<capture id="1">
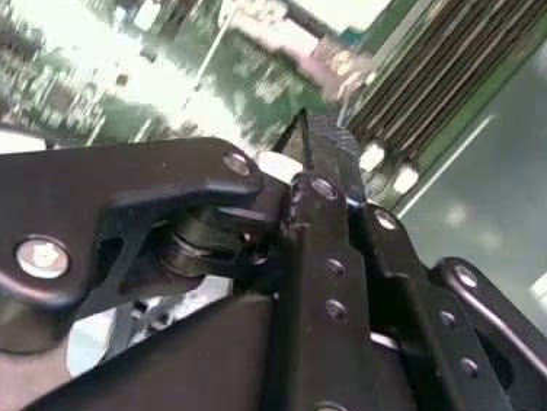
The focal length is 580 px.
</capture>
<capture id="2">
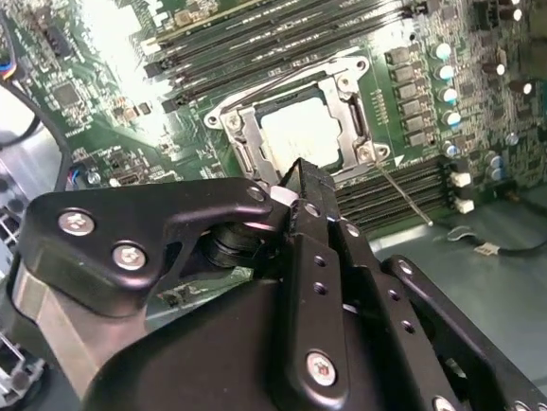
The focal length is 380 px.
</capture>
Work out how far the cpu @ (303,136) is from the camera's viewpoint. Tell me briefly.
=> About 23.1cm.
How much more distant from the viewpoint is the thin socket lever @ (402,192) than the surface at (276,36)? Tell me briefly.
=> by 4.5cm
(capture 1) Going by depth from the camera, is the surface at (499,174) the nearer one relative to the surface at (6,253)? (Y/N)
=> N
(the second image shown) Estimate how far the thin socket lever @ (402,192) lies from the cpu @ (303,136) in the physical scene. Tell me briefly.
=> roughly 8.1cm
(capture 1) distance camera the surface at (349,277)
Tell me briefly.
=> Approximately 9.5cm.
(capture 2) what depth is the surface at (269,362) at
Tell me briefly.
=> Somewhere near 6.9cm.
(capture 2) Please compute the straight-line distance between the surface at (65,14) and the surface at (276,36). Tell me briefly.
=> Close to 11.6cm.
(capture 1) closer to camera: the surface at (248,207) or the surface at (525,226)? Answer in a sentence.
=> The surface at (248,207) is closer.
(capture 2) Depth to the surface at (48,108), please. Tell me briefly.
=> Roughly 22.9cm from the viewpoint.
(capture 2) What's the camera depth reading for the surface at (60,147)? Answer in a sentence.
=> It's roughly 22.4cm from the lens.
